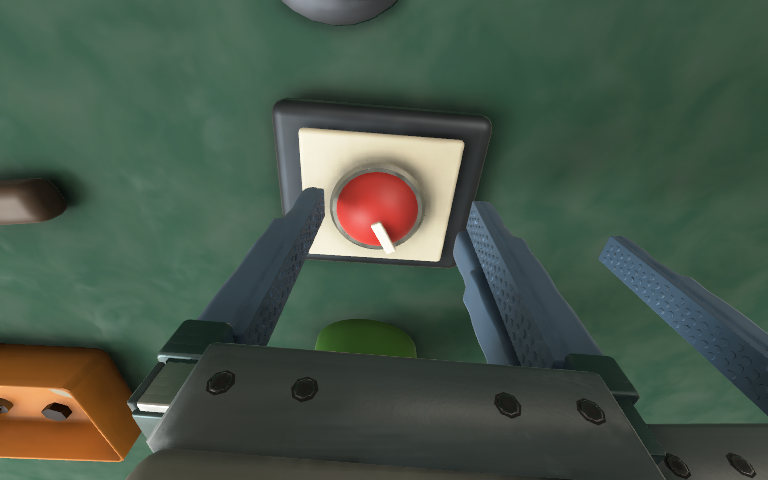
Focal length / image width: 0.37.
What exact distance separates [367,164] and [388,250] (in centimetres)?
5.0

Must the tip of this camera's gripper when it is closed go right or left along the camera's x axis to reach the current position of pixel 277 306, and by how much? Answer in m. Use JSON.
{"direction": "left", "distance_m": 0.043}

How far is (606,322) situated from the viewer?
0.941 feet

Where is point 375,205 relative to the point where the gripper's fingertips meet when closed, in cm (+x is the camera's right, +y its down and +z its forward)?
(-1.2, -0.2, 0.0)

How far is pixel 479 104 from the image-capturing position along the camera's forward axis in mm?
188

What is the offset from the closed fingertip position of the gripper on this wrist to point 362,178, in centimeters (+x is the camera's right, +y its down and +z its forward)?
(-1.9, -1.7, 0.3)

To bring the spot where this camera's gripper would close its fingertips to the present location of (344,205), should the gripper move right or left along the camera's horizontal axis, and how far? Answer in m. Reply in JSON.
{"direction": "left", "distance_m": 0.030}

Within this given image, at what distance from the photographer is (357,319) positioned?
0.932ft

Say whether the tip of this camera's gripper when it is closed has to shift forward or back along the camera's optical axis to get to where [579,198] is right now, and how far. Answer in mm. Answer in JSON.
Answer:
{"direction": "forward", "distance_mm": 53}

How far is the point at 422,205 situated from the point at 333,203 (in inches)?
2.09

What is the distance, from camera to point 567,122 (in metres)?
0.19

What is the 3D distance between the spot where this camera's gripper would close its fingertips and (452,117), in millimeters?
62

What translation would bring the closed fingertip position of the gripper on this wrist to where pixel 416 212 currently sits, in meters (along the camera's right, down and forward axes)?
(0.012, 0.001, 0.015)

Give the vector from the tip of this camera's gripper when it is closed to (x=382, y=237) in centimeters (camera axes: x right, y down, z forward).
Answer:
(-0.8, 1.6, 0.4)

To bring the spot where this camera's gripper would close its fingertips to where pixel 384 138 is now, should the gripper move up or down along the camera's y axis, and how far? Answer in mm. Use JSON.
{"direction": "up", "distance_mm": 40}

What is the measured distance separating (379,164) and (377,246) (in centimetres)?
5.4

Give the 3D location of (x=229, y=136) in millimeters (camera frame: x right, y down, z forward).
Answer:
(-100, -67, 198)

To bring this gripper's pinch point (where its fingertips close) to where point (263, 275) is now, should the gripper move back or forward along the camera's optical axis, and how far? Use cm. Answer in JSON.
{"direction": "back", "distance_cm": 7.1}

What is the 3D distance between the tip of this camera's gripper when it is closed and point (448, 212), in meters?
0.04

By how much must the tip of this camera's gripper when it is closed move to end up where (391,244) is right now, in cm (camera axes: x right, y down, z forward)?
(-0.3, 2.0, 0.7)
